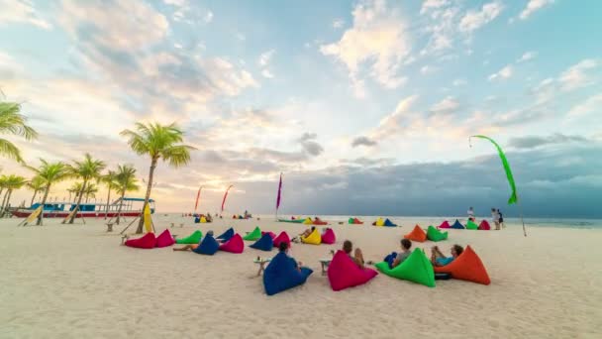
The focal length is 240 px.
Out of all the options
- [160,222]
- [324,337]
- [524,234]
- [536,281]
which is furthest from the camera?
[160,222]

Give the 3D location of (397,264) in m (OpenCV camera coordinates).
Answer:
(3.30, 3.23, 8.09)

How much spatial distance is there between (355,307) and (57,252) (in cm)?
1303

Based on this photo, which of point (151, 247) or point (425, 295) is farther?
point (151, 247)

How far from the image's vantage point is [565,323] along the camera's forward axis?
4727 millimetres

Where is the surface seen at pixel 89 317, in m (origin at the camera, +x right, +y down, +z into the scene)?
(-4.11, 2.88, 4.61)

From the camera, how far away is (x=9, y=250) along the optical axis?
34.5 feet

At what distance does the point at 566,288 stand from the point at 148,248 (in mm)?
16216

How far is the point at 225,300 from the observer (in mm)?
5738

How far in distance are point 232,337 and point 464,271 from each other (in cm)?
704

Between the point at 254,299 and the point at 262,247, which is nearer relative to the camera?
the point at 254,299

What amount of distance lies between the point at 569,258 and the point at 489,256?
3.15 meters

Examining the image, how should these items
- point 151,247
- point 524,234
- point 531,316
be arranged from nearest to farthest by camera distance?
point 531,316, point 151,247, point 524,234

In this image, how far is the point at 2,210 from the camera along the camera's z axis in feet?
143

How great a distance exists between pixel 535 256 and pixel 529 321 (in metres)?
8.86

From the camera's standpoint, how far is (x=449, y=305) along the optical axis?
5.64 metres

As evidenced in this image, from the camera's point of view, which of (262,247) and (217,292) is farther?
(262,247)

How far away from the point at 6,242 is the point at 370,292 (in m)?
18.6

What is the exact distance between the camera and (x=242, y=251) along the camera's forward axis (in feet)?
39.3

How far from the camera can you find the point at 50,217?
4131 cm

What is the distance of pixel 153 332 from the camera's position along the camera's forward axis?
4160 mm

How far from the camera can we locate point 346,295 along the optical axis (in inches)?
246

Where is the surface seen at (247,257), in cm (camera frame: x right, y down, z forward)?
(-250, 405, 1096)
